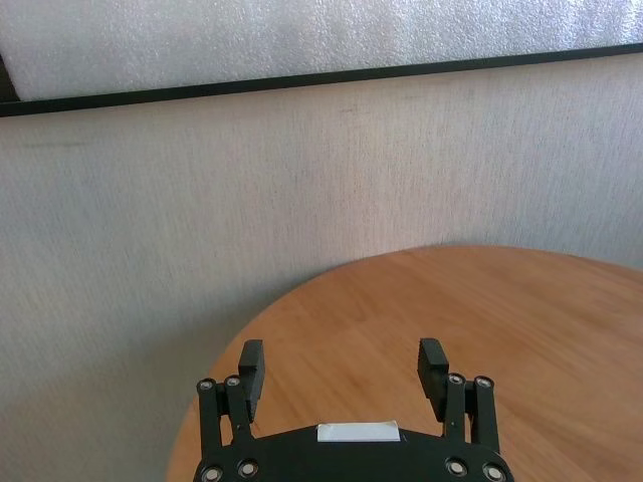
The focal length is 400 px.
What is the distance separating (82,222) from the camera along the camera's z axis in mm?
437

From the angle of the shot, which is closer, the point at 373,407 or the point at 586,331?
the point at 373,407

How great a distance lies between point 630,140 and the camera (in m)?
0.59

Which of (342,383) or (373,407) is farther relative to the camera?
(342,383)

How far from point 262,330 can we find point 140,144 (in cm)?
24.0

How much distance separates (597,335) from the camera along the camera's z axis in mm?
390

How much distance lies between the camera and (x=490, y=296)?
1.506 ft

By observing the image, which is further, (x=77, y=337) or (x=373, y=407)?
(x=77, y=337)

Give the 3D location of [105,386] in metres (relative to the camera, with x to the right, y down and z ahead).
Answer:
(-0.292, 0.195, 0.541)

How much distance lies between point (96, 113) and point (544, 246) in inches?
25.97

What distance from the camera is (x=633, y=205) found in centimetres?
65.9

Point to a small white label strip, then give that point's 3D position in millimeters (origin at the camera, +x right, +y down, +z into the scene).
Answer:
(356, 432), at (11, 51, 107)

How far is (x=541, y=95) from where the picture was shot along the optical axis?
1.699 feet

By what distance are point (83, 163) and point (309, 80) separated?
25.3 cm

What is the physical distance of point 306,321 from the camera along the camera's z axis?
1.457 ft

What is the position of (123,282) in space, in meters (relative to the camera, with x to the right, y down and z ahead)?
(-0.238, 0.046, 0.483)

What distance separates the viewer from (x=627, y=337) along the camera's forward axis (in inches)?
15.17

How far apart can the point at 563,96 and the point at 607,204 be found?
22.6 centimetres
